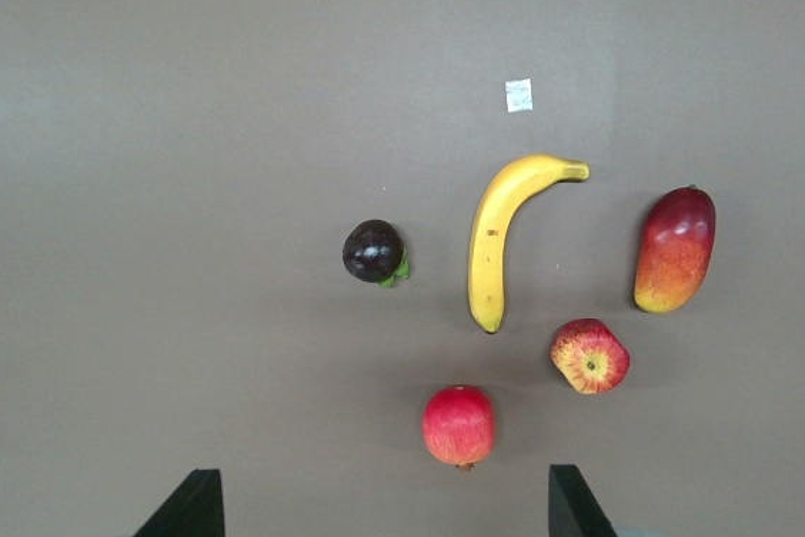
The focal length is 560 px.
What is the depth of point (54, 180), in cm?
61.8
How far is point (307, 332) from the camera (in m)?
0.613
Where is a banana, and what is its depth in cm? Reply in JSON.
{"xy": [528, 174], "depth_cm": 52.5}
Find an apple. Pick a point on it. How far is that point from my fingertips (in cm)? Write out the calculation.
Where the fingertips would meet: at (389, 479), depth ≈ 16.4 cm
Apple: at (588, 356), depth ≈ 52.1 cm
Ahead = object depth - fingertip depth = 52.1 - 16.4 = 35.7 cm
Right of the fingertips ≈ 16.6 cm
Down from the fingertips ≈ 1.9 cm
Total distance = √(ahead² + right² + down²) = √(35.7² + 16.6² + 1.9²) = 39.4 cm
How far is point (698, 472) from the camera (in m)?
0.585
